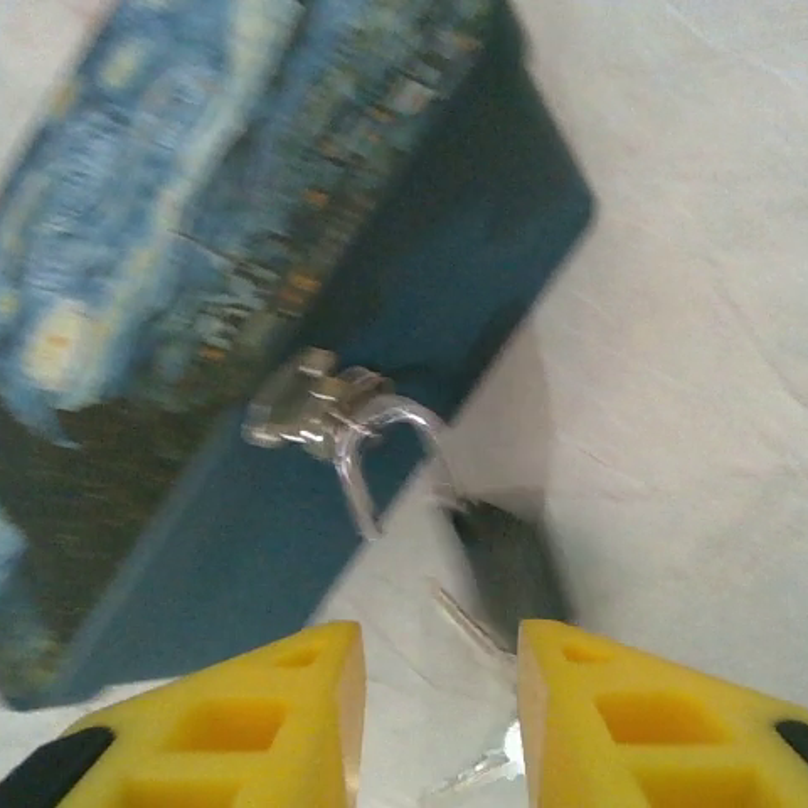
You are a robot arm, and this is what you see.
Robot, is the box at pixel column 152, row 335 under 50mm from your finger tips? no
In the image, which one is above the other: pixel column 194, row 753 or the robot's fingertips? In the image, the robot's fingertips are above pixel column 194, row 753.
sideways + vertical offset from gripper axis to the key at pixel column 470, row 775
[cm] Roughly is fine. Go 1cm to the right and 8cm down.
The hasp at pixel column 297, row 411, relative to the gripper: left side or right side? Pretty sure it's left.
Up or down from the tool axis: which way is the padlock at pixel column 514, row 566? Shift down.
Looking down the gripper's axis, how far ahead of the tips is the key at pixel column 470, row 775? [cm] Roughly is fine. 4cm more.
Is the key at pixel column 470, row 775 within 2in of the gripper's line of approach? no
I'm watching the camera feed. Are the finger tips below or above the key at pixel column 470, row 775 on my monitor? The finger tips appear above the key at pixel column 470, row 775 in the image.
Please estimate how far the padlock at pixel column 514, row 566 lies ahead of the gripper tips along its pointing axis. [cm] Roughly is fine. 6cm.
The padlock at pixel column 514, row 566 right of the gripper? yes
